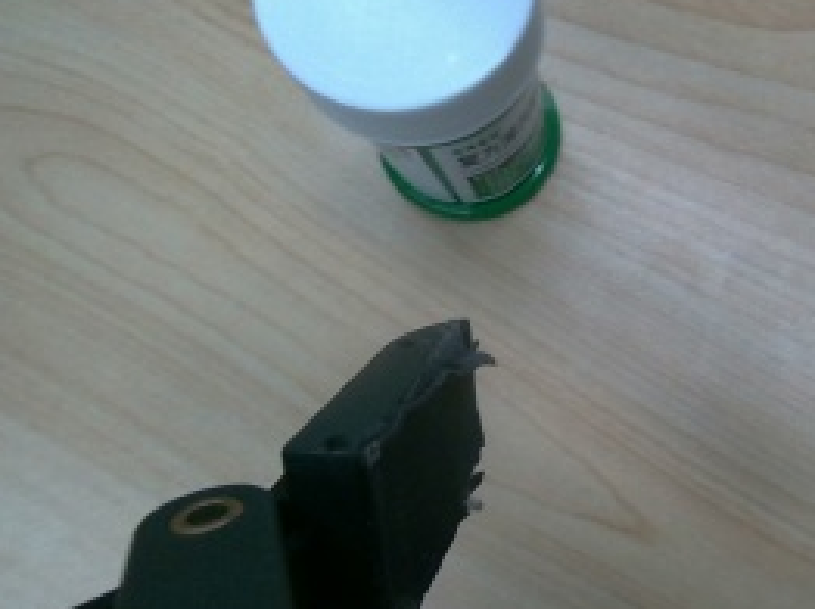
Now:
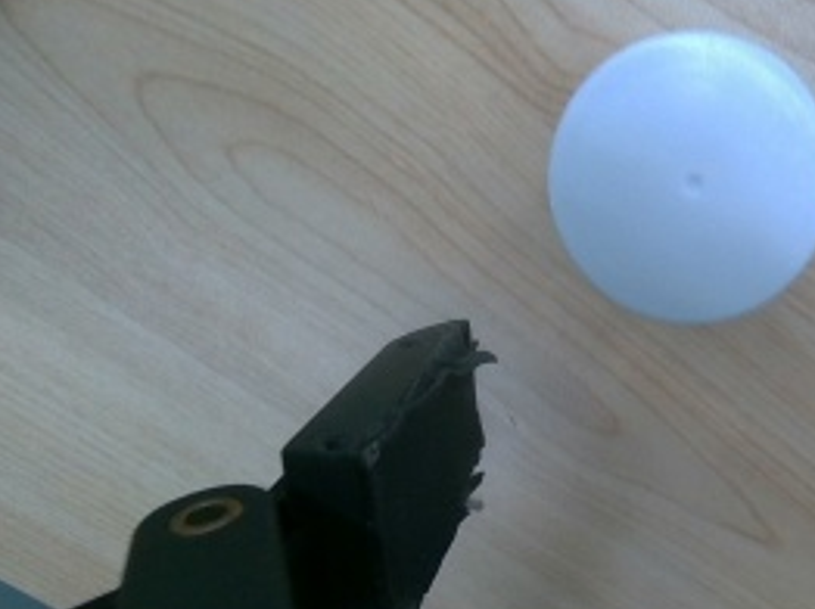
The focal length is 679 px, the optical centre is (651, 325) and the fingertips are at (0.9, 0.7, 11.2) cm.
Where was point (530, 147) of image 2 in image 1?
[330, 128]
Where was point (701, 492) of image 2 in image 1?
[549, 477]
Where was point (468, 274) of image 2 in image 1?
[274, 259]
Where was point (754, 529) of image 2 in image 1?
[619, 517]
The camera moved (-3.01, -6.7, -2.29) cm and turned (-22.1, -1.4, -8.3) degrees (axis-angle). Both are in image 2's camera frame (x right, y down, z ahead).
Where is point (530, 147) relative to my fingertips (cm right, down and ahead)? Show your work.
Match in image 1: (330, 128)
Lens distortion: small
Without the rotation = (330, 128) rotated by (22.1, 1.4, 8.3) degrees = (337, -264)
Shift in y = -264 − 147 = -411 px
Pixels from centre = -264 − 325 = -589 px
Depth = (focal length × move down − pixels from centre × move ahead) / shift = (679 × (-6.7) − (-589) × (-2.29)) / (-411) = (-4549.3 − 1348.81) / (-411) = -5898.11 / (-411) = 14.4 cm
Right of the camera = (x − centre x) × depth / focal length = (530 − 651) × 14.4 / 679 = -2.6 cm
Down from the camera = (y − centre y) × depth / focal length = (147 − 325) × 14.4 / 679 = -3.8 cm
Offset = (right, down, depth) − fingertips = (-2.6, -3.8, 14.4) − (0.9, 0.7, 11.2) = (-3.5, -4.5, 3.2) cm
Would the fingertips close on that exact spot? no
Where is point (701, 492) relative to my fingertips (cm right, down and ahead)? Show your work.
Match in image 1: (549, 477)
Lens distortion: small
Without the rotation = (549, 477) rotated by (22.1, 1.4, 8.3) degrees = (565, 197)
Shift in y = 197 − 492 = -295 px
Pixels from centre = 197 − 325 = -128 px
Depth = (focal length × move down − pixels from centre × move ahead) / shift = (679 × (-6.7) − (-128) × (-2.29)) / (-295) = (-4549.3 − 293.12) / (-295) = -4842.42 / (-295) = 16.4 cm
Right of the camera = (x − centre x) × depth / focal length = (701 − 651) × 16.4 / 679 = 1.2 cm
Down from the camera = (y − centre y) × depth / focal length = (492 − 325) × 16.4 / 679 = 4.0 cm
Offset = (right, down, depth) − fingertips = (1.2, 4.0, 16.4) − (0.9, 0.7, 11.2) = (0.3, 3.3, 5.2) cm
Would the fingertips close on that exact spot? no
